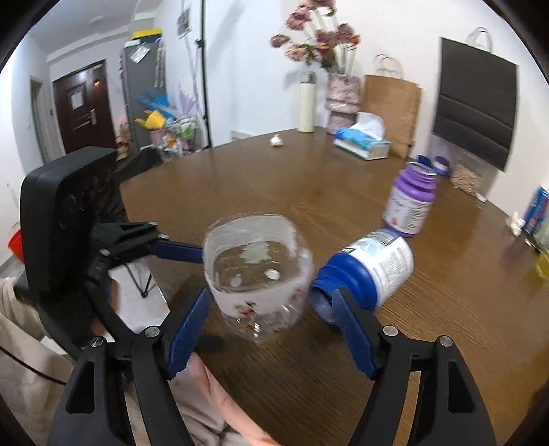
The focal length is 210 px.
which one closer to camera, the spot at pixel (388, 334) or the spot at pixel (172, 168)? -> the spot at pixel (388, 334)
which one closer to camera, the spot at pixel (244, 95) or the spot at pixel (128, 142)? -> the spot at pixel (244, 95)
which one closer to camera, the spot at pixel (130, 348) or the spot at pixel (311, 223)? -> the spot at pixel (130, 348)
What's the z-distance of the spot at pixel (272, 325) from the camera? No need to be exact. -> 131 mm
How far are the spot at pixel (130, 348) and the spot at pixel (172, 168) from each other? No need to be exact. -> 478 mm
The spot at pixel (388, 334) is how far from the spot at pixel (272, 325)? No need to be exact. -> 81 mm
